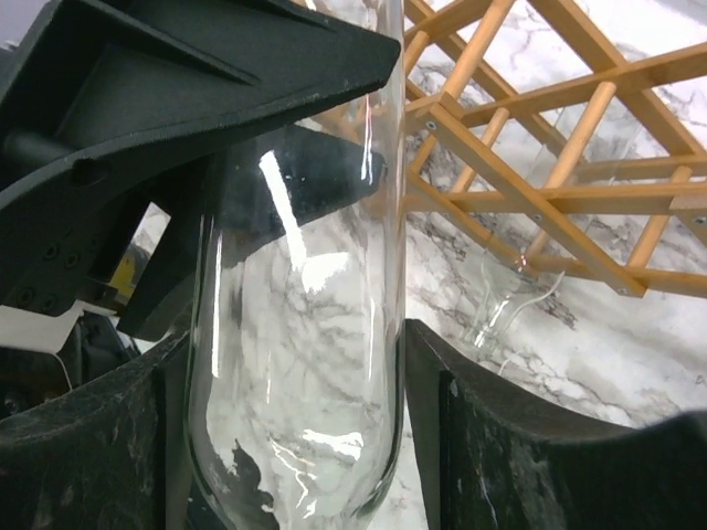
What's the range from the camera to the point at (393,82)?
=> 13.4 cm
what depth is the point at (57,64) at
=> 11.0 cm
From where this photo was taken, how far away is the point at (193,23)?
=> 12.1 cm
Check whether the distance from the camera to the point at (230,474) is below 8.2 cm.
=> no
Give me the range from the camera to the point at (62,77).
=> 11.2 cm
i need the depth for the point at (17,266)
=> 11.3 cm
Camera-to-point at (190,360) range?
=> 12.2 cm
